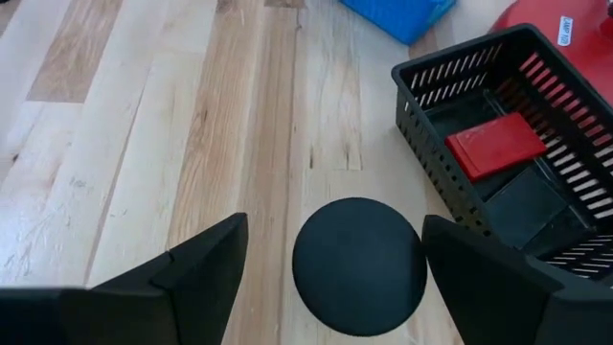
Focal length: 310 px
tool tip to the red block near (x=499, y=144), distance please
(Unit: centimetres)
16.9 cm
